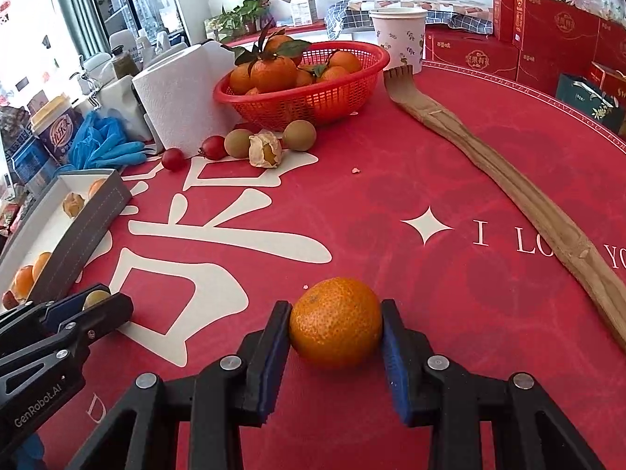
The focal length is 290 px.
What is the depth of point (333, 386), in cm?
11.0
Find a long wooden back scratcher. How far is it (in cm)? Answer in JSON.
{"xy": [543, 214], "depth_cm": 13.9}
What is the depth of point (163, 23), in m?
1.36
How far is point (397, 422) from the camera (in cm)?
9.6
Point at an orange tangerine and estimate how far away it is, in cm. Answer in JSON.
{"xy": [335, 322], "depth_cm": 9.5}
